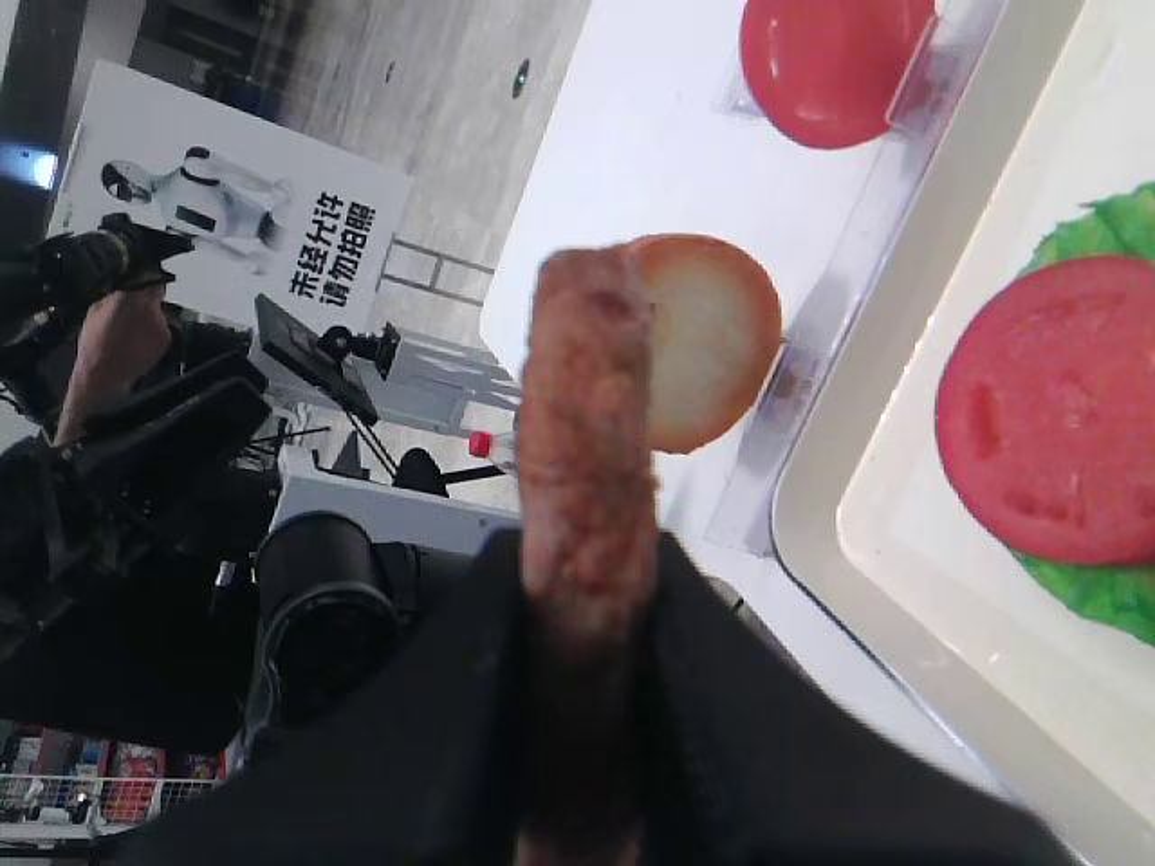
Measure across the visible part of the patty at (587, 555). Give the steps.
Real size: about 1.5 cm
Opposite edges: (520, 555), (657, 556)
Apparent size = sqrt((657 - 520)^2 + (556 - 555)^2) = 137 px
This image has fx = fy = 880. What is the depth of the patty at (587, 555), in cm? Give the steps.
Distance = focal length * real size / apparent size = 880 * 1.5 / 137 = 9.6 cm
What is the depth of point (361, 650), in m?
0.416
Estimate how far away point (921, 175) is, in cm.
31.0
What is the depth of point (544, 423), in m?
0.097
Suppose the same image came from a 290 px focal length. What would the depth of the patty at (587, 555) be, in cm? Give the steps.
Distance = focal length * real size / apparent size = 290 * 1.5 / 137 = 3.2 cm
